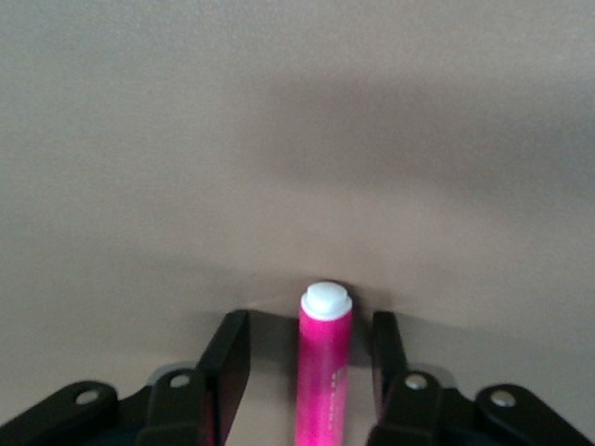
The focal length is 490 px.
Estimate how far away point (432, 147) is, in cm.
13.7
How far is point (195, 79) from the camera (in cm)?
13.6
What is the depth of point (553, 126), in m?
0.133
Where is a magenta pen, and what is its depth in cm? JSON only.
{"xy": [324, 373], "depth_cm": 14.1}
